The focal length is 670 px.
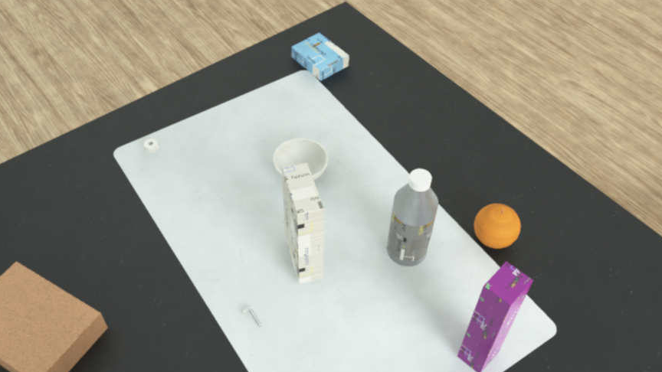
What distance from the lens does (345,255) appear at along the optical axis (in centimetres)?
104.9

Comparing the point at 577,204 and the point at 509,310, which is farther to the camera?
the point at 577,204

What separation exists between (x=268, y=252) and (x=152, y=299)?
0.614 feet

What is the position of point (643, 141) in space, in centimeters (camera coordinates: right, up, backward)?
(113.0, 16.2, -243.5)

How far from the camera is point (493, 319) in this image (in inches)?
32.47

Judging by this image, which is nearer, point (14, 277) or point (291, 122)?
point (14, 277)

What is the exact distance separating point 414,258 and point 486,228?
0.118m

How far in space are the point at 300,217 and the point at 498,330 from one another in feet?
0.941

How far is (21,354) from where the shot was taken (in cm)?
88.6

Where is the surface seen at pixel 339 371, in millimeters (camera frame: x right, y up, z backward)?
(12, -256, -927)

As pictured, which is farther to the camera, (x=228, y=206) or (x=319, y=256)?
(x=228, y=206)

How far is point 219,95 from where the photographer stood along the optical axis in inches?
50.15

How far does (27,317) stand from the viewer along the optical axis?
0.921 m

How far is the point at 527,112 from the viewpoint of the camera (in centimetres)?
251.6

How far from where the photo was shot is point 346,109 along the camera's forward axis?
1257mm

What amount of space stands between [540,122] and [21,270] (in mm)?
1981

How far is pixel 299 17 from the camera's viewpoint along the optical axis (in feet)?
9.372
